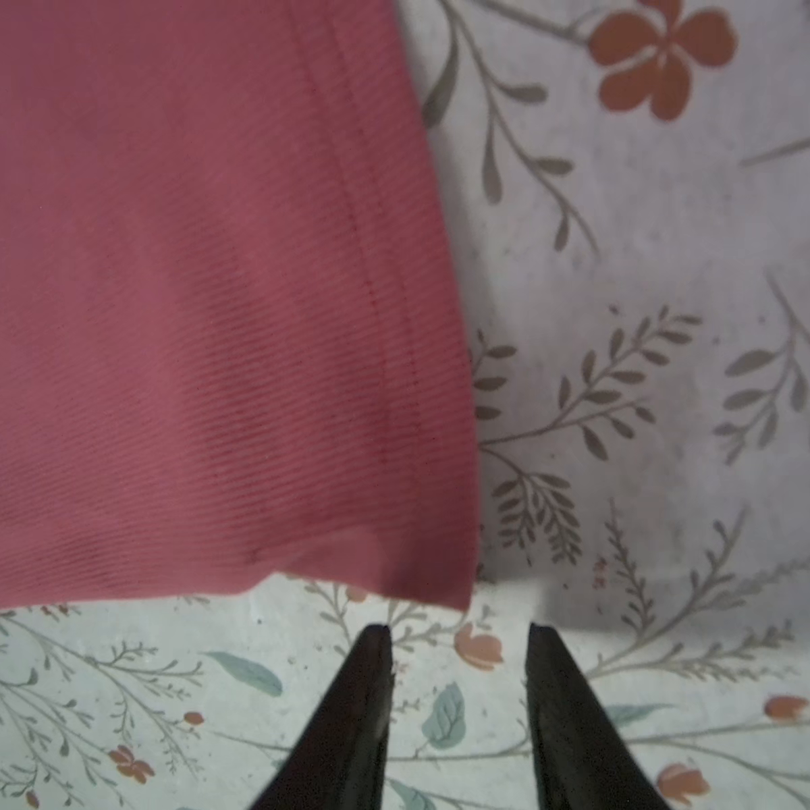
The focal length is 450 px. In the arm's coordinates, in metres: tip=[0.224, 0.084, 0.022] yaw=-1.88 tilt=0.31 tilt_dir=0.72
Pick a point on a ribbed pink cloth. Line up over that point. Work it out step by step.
Ribbed pink cloth: pixel (142, 366)
Spot straight below the gripper: (471, 602)
Error right in the image ~ -0.066 m
Error up in the image ~ 0.053 m
Image right, in the arm's axes = (cos(yaw), sin(yaw)) = (cos(-1.88), sin(-1.88)) = (-0.304, -0.953)
Image up, in the arm's axes = (-sin(yaw), cos(yaw)) = (0.953, -0.304)
Move = error right * image right + error up * image up = -0.066 * (-0.304, -0.953) + 0.053 * (0.953, -0.304) = (0.071, 0.047) m
New position = tip + move = (0.224, 0.084) + (0.071, 0.047) = (0.295, 0.131) m
Distance to move = sqrt(0.071**2 + 0.047**2) = 0.085 m
Lined up to begin with (within 0.02 m)? 0.085 >= 0.02, so no
